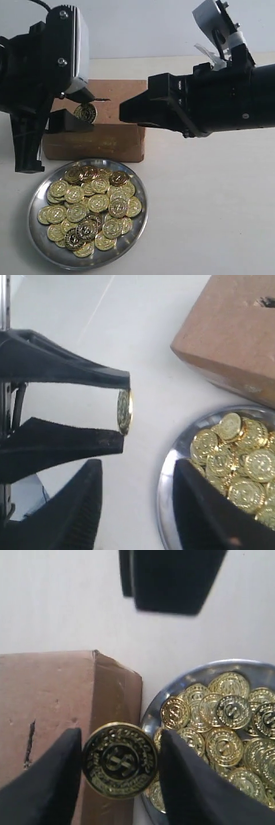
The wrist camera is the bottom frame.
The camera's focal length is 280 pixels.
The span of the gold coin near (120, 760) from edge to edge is 0.030 m.
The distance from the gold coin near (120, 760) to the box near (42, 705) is 0.180 m.
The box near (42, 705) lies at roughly 0.275 m from the camera.
